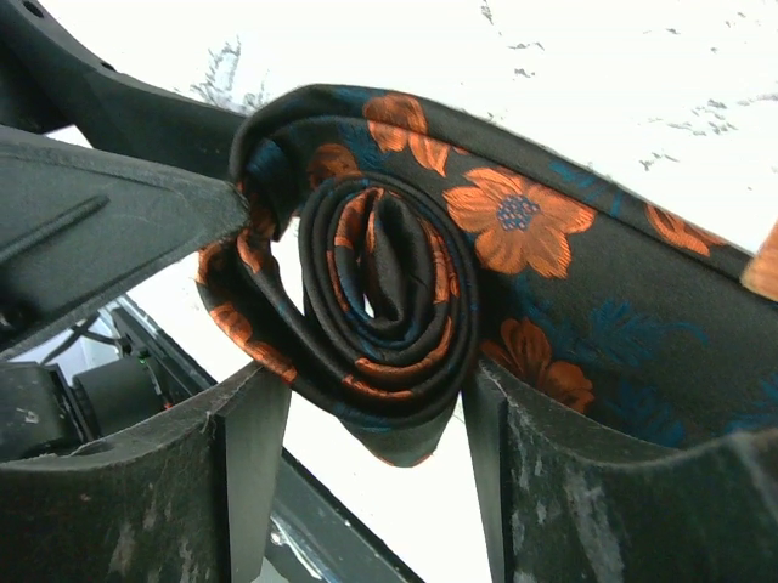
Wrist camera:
Is the robot's tool lined up with the tight roll near x=378, y=305, allowing 0.88 centimeters of error?
Answer: no
Distance of the tight roll near x=378, y=305 from the lens in centimetres?
Answer: 13.5 centimeters
